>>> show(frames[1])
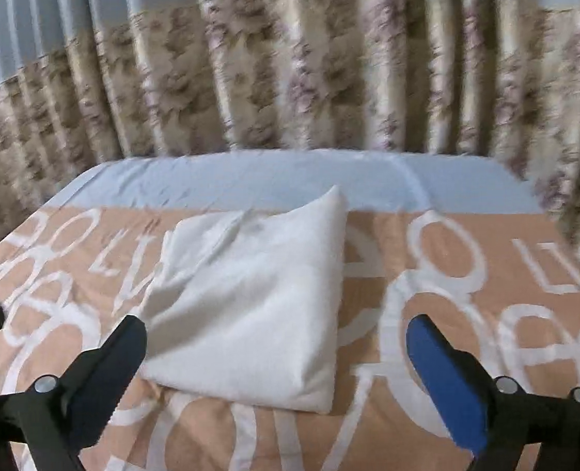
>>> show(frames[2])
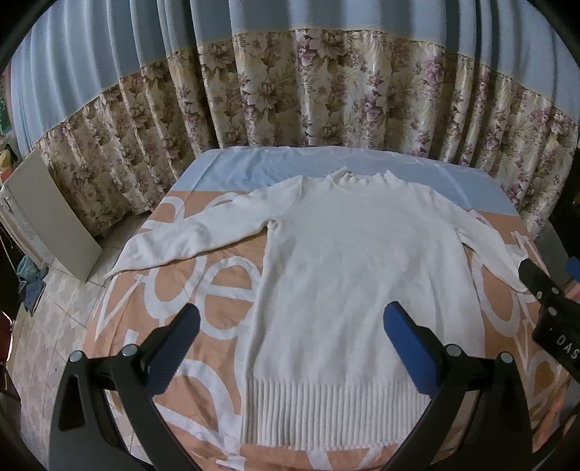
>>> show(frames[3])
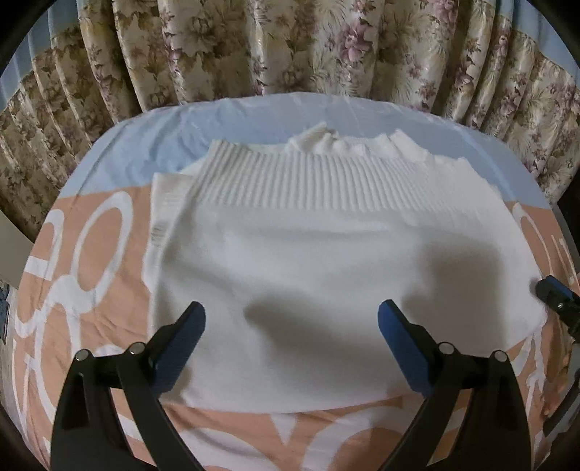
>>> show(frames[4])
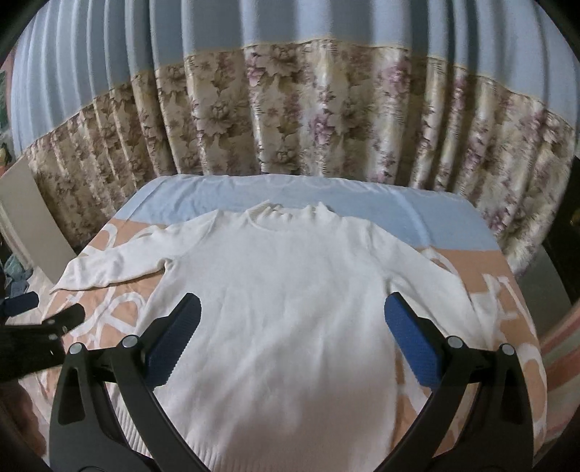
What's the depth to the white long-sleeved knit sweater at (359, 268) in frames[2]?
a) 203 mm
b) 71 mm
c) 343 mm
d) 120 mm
c) 343 mm
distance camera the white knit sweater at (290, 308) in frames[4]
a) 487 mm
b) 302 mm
b) 302 mm
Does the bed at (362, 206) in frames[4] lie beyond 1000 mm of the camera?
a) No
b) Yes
a) No
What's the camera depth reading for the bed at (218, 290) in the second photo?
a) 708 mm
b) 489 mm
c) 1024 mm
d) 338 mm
d) 338 mm
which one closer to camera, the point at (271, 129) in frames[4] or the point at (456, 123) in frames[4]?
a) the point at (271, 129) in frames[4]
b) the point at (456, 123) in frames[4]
b) the point at (456, 123) in frames[4]
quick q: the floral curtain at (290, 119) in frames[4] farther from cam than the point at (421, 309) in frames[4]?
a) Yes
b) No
a) Yes
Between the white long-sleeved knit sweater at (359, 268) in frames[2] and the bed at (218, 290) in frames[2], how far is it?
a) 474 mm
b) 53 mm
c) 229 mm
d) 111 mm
c) 229 mm
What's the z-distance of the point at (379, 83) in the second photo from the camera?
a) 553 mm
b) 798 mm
a) 553 mm
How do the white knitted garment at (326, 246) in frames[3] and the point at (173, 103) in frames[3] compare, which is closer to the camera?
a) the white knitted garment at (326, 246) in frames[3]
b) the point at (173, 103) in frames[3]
a) the white knitted garment at (326, 246) in frames[3]
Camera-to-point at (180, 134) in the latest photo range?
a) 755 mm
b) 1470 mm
a) 755 mm
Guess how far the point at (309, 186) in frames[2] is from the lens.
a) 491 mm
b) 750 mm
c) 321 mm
a) 491 mm
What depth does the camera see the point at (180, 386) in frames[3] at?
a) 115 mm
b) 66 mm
a) 115 mm
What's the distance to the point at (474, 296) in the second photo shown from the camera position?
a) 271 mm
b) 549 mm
a) 271 mm
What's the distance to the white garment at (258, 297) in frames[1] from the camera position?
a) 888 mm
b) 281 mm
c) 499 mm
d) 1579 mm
b) 281 mm
